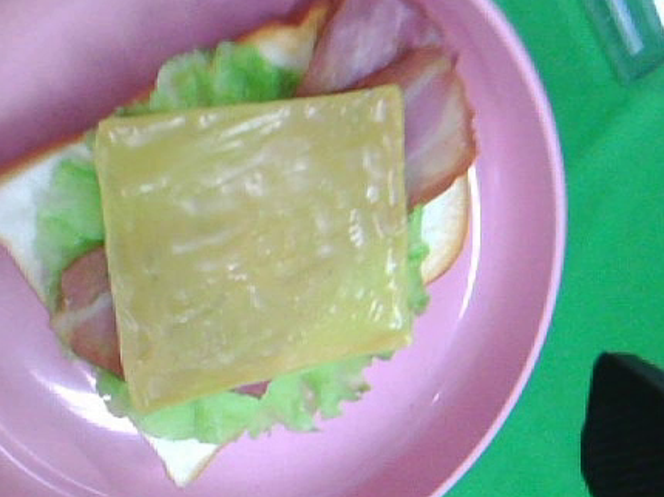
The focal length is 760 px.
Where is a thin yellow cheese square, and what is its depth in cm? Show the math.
Location: (255, 215)
Endpoints: (108, 266), (406, 232)
Size in the image = √((406 − 108)² + (266 − 232)²) = 300 px
True size ≈ 8.7 cm
Depth = focal length × true size / size in the image = 760 × 8.7 / 300 = 22.0 cm
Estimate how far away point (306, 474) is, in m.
0.265
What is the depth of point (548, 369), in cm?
29.3
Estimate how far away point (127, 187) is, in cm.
20.8
